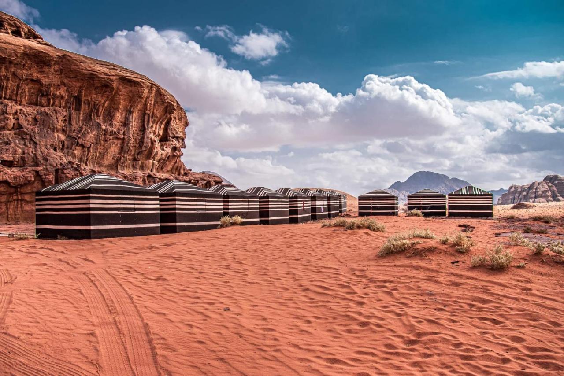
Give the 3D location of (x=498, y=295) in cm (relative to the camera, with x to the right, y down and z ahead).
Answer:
(351, 174, 571)

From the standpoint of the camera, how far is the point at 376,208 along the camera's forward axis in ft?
105

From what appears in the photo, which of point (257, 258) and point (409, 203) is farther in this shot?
point (409, 203)

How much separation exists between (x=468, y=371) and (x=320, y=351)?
1.54 metres

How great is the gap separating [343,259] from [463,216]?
26.0 meters

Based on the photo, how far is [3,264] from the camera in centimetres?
828

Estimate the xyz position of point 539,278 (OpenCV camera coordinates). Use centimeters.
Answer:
(467, 164, 639)

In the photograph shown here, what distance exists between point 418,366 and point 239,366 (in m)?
1.90

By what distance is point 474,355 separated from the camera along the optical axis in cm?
392

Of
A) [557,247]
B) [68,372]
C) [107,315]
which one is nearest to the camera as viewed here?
[68,372]

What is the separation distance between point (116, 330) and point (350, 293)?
12.4 ft

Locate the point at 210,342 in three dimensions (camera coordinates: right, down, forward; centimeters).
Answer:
(-87, 189, 429)

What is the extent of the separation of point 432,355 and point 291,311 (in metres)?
2.19

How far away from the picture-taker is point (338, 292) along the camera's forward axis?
638 cm

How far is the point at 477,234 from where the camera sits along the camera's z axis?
1420cm

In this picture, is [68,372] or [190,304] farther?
[190,304]

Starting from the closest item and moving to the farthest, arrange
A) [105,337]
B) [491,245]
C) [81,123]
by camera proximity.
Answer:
[105,337] → [491,245] → [81,123]

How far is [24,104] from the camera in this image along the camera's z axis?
27.5 metres

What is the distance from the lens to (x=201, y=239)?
42.3ft

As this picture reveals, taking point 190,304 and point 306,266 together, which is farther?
point 306,266

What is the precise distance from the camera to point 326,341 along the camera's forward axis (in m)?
4.38

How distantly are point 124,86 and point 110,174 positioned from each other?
871 centimetres

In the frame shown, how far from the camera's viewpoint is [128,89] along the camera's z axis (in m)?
34.0
